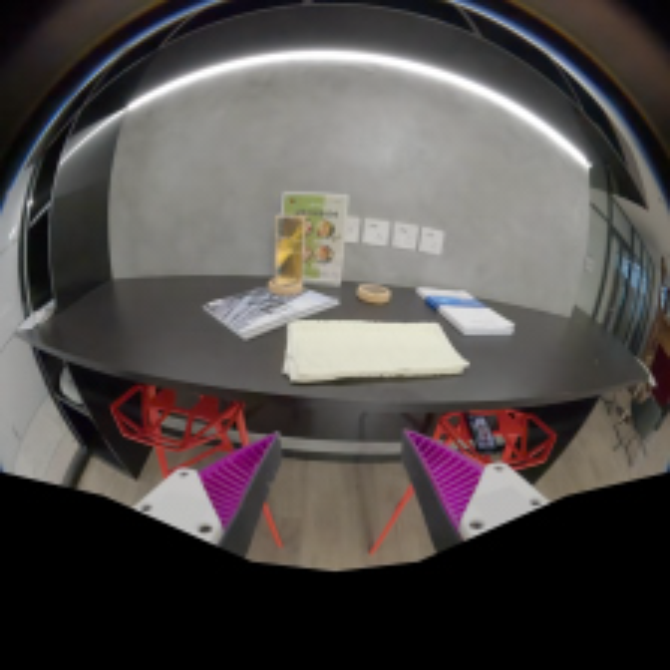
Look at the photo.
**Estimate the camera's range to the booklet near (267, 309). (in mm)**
639

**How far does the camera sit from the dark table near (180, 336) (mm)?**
504

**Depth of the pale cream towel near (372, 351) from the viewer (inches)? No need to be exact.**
19

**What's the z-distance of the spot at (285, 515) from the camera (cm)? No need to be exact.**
104

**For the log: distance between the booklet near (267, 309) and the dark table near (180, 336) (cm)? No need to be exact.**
23

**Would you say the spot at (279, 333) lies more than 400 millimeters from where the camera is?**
yes

